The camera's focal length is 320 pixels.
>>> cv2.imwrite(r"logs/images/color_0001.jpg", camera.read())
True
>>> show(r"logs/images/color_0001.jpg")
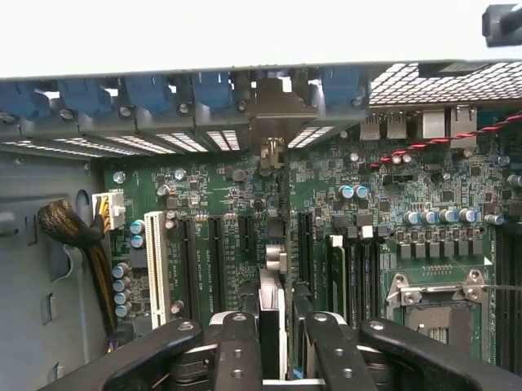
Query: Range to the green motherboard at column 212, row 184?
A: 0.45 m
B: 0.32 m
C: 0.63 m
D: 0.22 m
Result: D
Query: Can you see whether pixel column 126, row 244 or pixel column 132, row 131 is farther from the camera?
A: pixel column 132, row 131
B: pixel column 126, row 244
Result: B
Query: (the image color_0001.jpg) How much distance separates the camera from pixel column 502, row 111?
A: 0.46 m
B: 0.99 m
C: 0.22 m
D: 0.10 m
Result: C
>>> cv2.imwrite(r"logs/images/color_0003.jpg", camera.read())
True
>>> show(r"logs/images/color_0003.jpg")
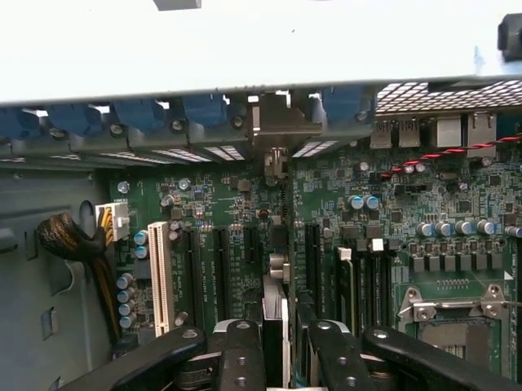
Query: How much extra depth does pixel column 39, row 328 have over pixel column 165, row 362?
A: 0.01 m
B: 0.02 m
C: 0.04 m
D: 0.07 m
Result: D
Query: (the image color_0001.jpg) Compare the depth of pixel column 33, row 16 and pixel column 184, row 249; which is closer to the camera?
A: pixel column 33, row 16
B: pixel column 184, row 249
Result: A
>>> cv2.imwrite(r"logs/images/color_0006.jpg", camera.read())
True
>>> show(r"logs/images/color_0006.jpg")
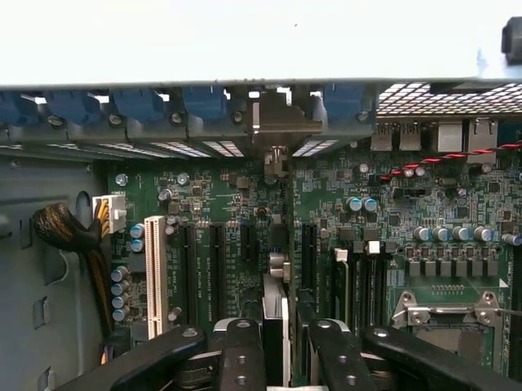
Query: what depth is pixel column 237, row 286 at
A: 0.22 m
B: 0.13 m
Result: A
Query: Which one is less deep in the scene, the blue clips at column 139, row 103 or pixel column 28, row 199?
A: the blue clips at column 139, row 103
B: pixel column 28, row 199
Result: A
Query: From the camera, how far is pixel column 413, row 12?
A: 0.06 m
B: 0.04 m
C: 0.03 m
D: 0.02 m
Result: A
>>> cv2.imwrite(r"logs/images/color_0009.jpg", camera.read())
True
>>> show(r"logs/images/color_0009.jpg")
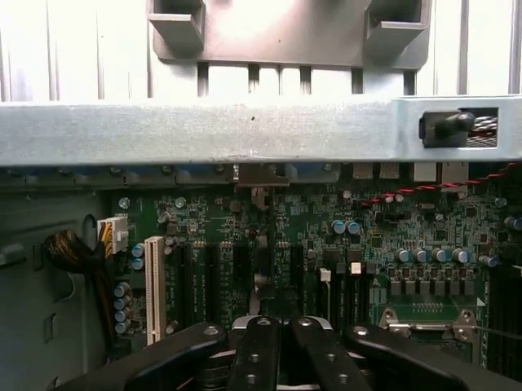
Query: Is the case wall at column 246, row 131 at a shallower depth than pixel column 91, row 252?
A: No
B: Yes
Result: B
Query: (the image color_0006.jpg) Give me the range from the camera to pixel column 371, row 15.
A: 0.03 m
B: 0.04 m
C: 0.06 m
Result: C
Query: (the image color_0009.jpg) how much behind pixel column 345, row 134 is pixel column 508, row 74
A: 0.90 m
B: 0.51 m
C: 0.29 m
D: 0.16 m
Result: D
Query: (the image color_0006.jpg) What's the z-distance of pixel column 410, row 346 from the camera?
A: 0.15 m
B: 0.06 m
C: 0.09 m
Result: C
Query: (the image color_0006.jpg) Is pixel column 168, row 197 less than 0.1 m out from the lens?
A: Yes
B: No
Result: B
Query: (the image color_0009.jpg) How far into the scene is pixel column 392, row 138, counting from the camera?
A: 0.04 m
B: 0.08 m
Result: B
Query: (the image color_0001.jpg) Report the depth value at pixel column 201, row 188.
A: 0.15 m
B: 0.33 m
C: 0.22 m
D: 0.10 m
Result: C
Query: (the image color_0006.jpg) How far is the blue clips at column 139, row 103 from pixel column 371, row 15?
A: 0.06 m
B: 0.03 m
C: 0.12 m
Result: A
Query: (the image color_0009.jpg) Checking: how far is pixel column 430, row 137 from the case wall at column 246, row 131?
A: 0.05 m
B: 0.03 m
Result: A
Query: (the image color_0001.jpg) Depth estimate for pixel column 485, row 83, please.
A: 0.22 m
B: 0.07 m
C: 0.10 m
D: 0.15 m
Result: D
